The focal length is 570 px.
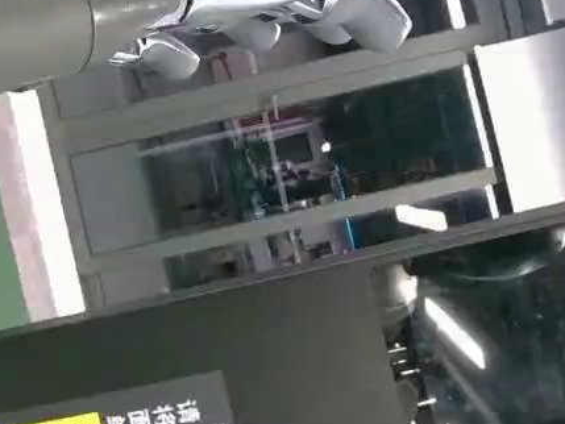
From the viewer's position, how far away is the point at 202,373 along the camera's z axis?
1.170 feet

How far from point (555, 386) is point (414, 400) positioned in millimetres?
85

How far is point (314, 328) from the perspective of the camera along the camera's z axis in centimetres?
35.3

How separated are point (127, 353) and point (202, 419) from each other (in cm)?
6.3

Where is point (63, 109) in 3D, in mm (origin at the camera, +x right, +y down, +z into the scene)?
(-1098, -512, 2774)

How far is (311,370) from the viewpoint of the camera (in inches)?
13.94

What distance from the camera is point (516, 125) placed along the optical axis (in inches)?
87.72

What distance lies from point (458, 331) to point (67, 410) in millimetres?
251

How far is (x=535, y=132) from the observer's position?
221.9 centimetres

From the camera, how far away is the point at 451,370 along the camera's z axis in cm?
35.1

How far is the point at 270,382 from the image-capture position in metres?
0.35

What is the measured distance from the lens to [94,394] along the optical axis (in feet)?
1.18

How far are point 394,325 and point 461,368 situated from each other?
4.8 centimetres

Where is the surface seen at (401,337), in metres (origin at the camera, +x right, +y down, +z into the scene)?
(0.072, 0.077, 0.351)

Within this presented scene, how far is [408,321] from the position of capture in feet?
1.15

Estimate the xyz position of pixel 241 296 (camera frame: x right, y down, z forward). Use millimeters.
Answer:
(-26, 52, 353)

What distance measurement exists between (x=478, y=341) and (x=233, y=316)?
15.0 cm

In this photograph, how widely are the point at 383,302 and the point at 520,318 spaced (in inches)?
3.27
